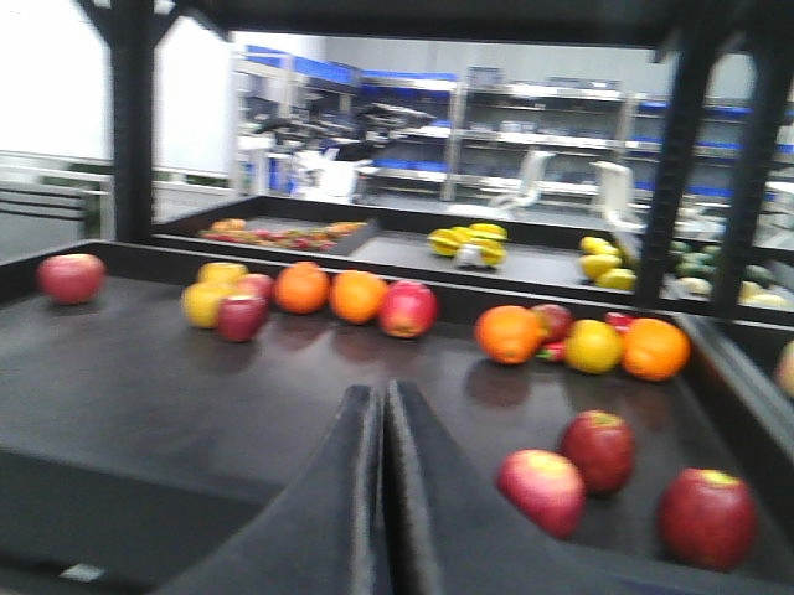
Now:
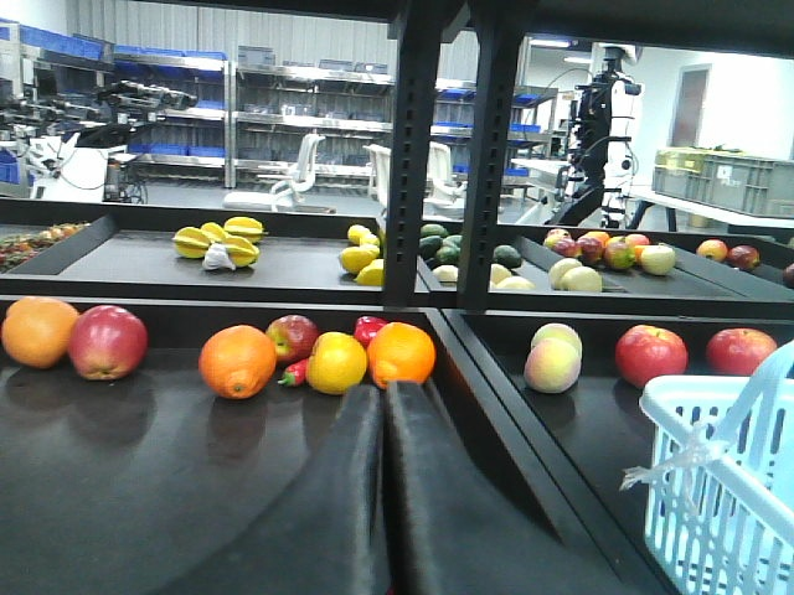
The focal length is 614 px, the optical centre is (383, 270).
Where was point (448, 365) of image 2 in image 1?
[702, 362]
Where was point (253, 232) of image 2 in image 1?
[494, 237]
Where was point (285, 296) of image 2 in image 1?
[537, 290]
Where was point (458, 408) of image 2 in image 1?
[709, 397]
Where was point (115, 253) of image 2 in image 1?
[386, 247]
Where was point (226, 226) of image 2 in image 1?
[469, 230]
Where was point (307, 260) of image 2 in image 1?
[545, 265]
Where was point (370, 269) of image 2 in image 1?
[611, 276]
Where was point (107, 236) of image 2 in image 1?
[375, 234]
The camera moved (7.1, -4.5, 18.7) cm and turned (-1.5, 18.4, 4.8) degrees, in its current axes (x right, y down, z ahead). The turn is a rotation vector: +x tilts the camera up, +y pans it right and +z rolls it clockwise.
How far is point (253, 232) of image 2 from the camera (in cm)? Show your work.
In image 1: (494, 237)
Lens distortion: small
Without the rotation = (494, 237) rotated by (1.5, -18.4, -4.8) degrees = (291, 220)
Shift in x = 291 - 253 = 38 px
Pixels from centre = 291 - 383 = -92 px
Depth = (focal length × move right - pixels from centre × move ahead) / shift = (614 × 7.1 - (-92) × 18.7) / 38 = (4359.4 - (-1720.4)) / 38 = 6079.8 / 38 = 160.0 cm
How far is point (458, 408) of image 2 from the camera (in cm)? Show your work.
In image 1: (709, 397)
Lens distortion: small
Without the rotation = (709, 397) rotated by (1.5, -18.4, -4.8) degrees = (493, 351)
Shift in y = 351 - 408 = -57 px
Pixels from centre = 351 - 270 = 81 px
Depth = (focal length × move down - pixels from centre × move ahead) / shift = (614 × (-4.5) - 81 × 18.7) / (-57) = (-2763 - 1514.7) / (-57) = -4277.7 / (-57) = 75.0 cm
